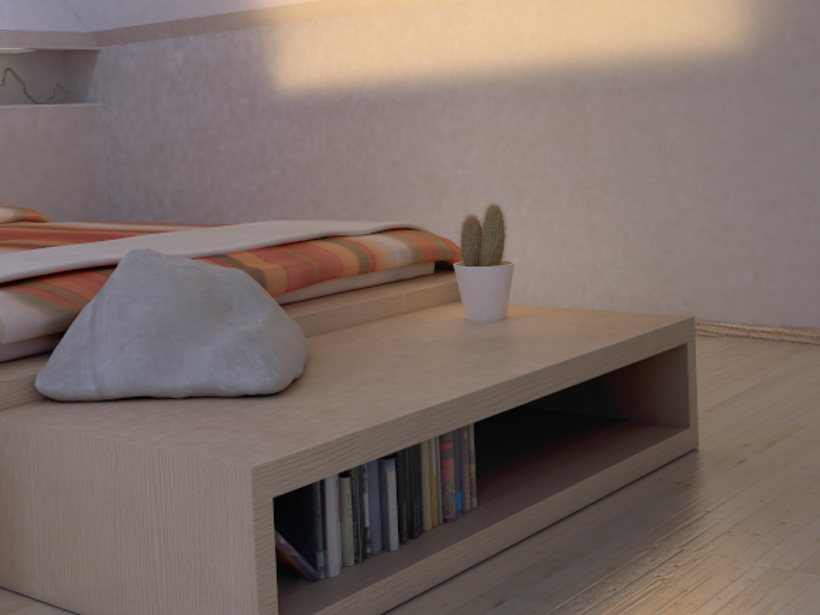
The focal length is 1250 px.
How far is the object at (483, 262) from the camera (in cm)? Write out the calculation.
Opposite edges: (472, 215), (493, 321)
Physical size ≈ 25.9 cm
Size in the image = √((493 − 472)² + (321 − 215)²) = 108 px
Depth = focal length × physical size ÷ size in the image = 1250 × 25.9 ÷ 108 = 299.8 cm
